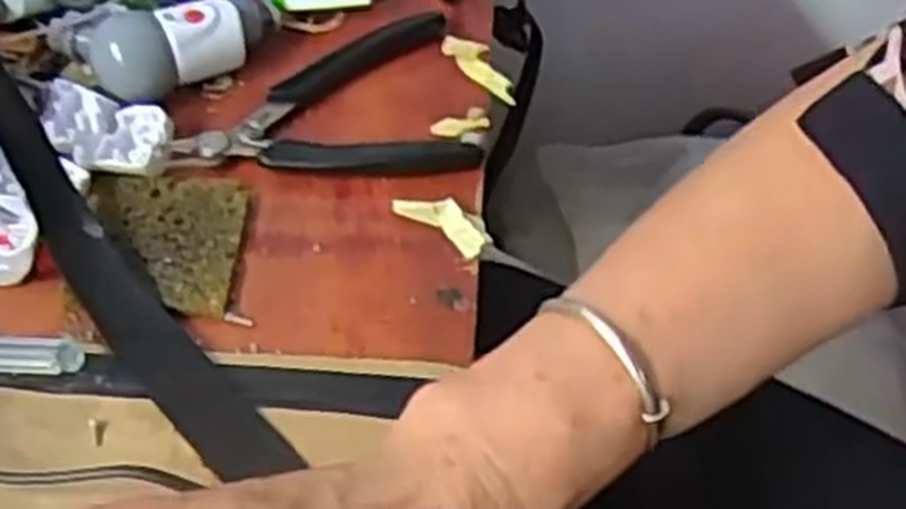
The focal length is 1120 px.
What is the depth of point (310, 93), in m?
0.438
